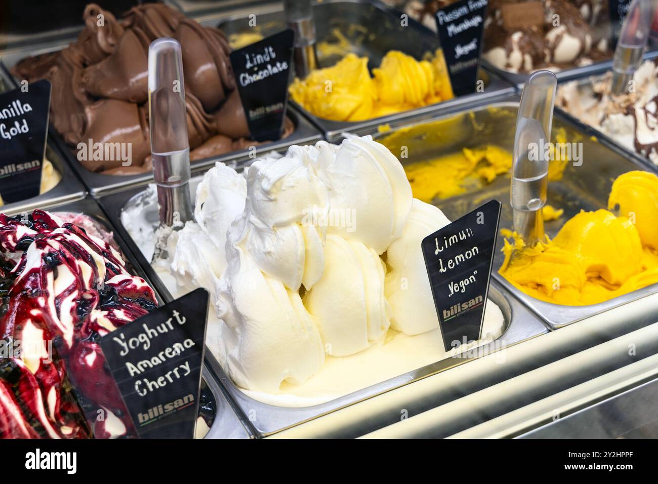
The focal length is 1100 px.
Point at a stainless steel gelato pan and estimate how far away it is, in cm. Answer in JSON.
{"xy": [300, 414], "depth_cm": 81.9}
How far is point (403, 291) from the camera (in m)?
0.884
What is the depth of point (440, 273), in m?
0.848
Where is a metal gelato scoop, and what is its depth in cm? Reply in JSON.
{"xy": [168, 134], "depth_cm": 94.3}
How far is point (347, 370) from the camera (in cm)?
86.7
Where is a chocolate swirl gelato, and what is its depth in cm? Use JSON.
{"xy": [123, 86], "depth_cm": 117.5}
